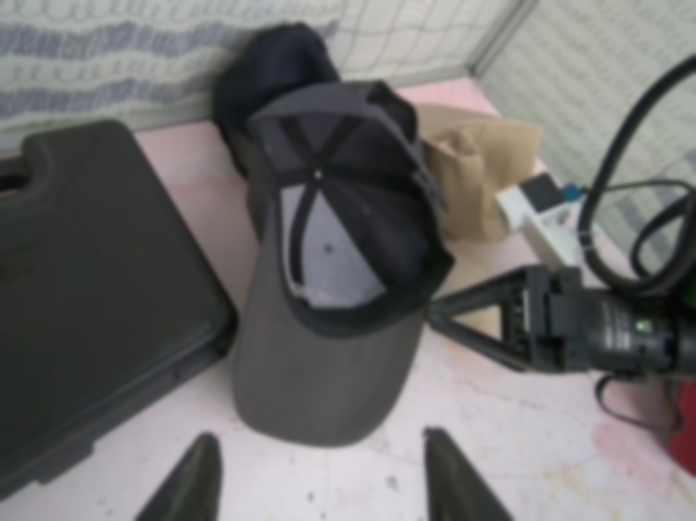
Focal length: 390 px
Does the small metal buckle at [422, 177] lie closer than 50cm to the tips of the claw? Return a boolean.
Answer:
True
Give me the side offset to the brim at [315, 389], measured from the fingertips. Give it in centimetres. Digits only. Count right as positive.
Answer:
-0.5
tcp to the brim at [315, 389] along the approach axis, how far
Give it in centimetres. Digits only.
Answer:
14.8
